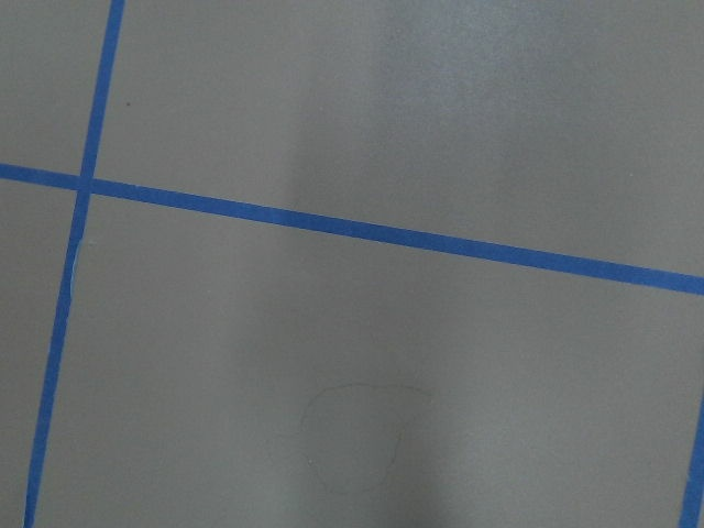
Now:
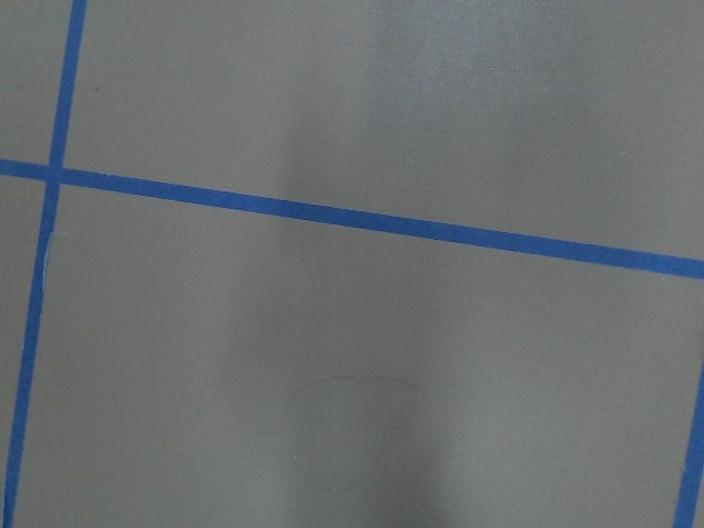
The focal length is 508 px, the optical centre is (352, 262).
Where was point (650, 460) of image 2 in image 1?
[655, 469]
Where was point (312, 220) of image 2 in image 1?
[333, 233]
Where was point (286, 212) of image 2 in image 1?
[307, 225]
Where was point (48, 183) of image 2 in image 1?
[79, 192]
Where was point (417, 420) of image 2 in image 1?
[430, 427]
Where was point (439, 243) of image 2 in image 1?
[454, 257]
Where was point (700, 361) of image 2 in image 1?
[703, 374]
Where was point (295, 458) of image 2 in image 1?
[311, 462]
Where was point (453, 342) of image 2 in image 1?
[466, 352]
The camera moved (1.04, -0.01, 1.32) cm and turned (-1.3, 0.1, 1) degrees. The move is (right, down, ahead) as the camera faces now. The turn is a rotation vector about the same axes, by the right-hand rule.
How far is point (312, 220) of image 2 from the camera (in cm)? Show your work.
In image 1: (333, 233)
Lens distortion: small
Corrected for the turn = (333, 233) rotated by (1.3, -0.1, -1) degrees = (331, 222)
Parallax in x = 331 - 312 = 19 px
Pixels from centre = 331 - 352 = -21 px
Depth = (focal length * move right - pixels from centre * move ahead) / parallax = (508 * 1.04 - (-21) * 1.32) / 19 = (528.32 - (-27.72)) / 19 = 556.04 / 19 = 29.3 cm
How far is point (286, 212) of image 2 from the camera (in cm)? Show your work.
In image 1: (307, 225)
Lens distortion: small
Corrected for the turn = (307, 225) rotated by (1.3, -0.1, -1) degrees = (305, 214)
Parallax in x = 305 - 286 = 19 px
Pixels from centre = 305 - 352 = -47 px
Depth = (focal length * move right - pixels from centre * move ahead) / parallax = (508 * 1.04 - (-47) * 1.32) / 19 = (528.32 - (-62.04)) / 19 = 590.36 / 19 = 31.1 cm
